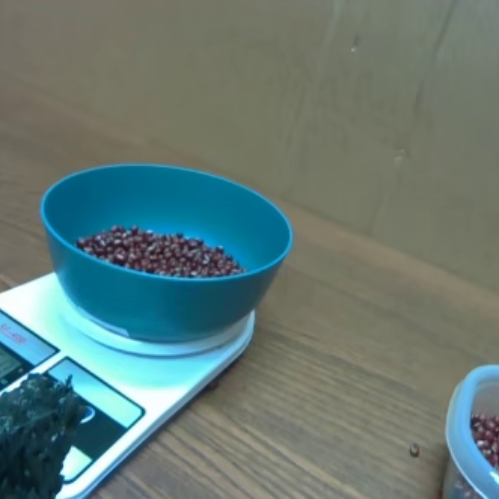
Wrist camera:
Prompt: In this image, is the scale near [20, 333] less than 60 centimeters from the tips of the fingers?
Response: Yes

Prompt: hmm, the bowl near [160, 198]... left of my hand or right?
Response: Left

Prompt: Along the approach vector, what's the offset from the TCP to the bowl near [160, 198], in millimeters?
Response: 310 millimeters

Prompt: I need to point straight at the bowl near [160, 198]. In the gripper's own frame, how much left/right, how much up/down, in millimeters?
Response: Left by 132 millimeters and down by 78 millimeters

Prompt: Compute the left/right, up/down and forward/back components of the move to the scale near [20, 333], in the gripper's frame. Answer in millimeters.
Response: Left by 191 millimeters, down by 123 millimeters and forward by 183 millimeters

